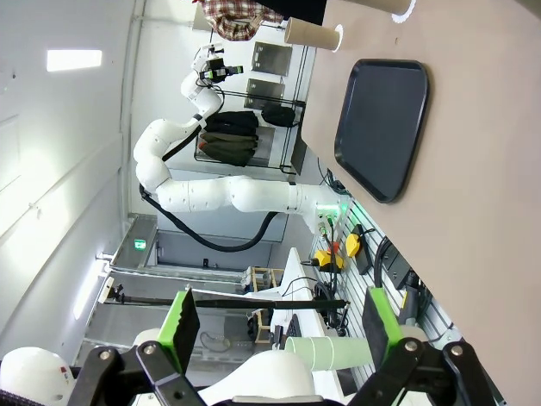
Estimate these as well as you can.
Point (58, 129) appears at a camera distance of 2.19 meters.
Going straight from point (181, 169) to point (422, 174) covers 4.13 meters.
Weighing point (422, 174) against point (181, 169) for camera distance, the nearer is point (422, 174).
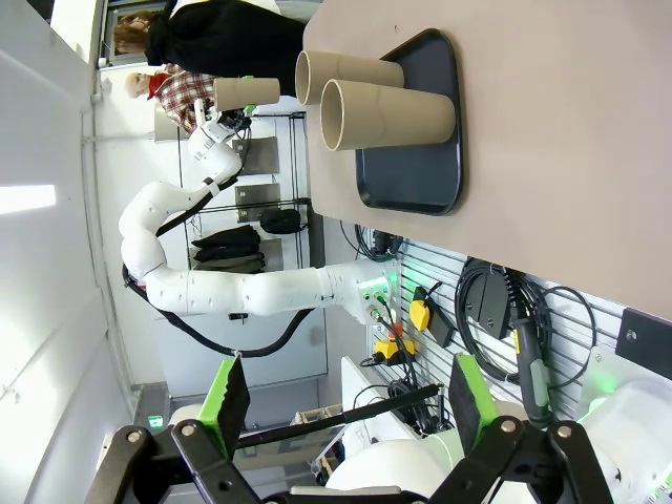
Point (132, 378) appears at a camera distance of 4.04 meters.
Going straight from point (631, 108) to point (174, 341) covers 4.21 meters.
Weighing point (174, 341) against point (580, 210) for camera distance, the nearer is point (580, 210).
